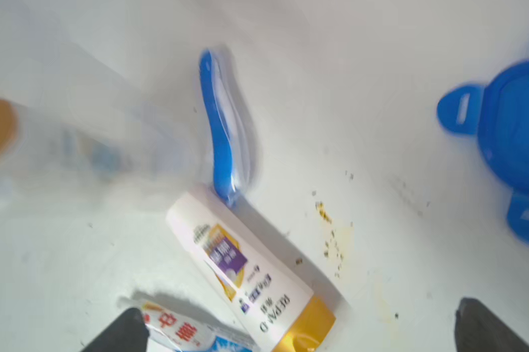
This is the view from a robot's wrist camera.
Right now, the gold cap at column 309, row 330 is 5 inches from the gripper tips.
